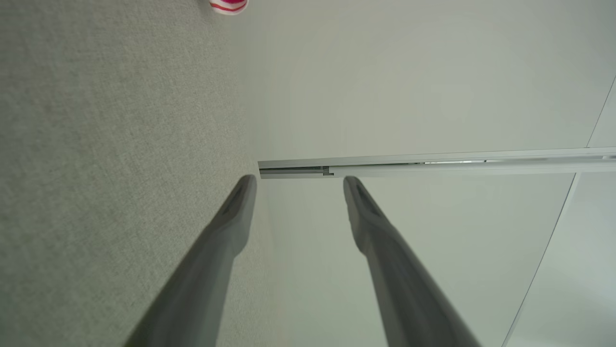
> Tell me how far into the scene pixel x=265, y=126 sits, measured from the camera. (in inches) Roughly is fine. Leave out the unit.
28
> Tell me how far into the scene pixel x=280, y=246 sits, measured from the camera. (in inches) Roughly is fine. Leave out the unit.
37
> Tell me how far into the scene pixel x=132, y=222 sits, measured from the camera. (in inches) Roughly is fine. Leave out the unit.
6
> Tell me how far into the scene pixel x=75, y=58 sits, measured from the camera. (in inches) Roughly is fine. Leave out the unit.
5
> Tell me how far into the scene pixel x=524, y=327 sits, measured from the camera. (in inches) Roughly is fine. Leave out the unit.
35
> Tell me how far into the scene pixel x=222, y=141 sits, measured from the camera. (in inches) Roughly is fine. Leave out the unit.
11
